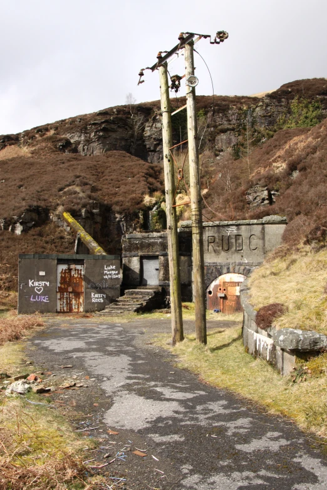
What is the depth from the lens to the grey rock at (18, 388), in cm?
577.5
